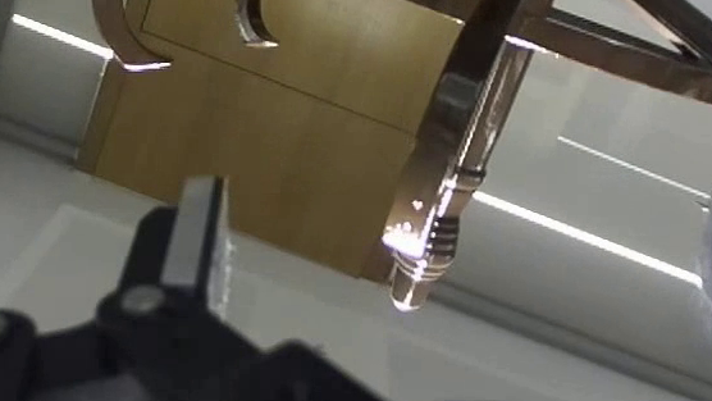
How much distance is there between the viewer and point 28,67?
2.71 meters

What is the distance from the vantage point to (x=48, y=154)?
2797mm

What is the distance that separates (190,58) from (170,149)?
30.7 centimetres

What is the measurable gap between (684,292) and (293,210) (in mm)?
1294

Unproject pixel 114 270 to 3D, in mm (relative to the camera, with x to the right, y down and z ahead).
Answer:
(-429, 124, 1547)

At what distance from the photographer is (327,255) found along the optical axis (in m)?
2.87

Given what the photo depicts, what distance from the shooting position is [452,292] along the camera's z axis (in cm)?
297.2

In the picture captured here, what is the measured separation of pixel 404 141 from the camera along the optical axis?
2707mm

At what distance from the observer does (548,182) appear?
283.9 cm

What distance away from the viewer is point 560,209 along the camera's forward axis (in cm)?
287.5

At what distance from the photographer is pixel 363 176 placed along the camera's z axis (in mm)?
2756

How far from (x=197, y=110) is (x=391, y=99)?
1.963 feet

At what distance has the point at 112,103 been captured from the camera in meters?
2.67

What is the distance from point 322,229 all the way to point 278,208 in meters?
0.16

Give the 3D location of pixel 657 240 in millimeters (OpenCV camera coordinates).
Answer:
(955, 118, 2910)

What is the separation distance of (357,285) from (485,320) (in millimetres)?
444

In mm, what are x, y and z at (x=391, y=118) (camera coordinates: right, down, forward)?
(105, -253, 2680)
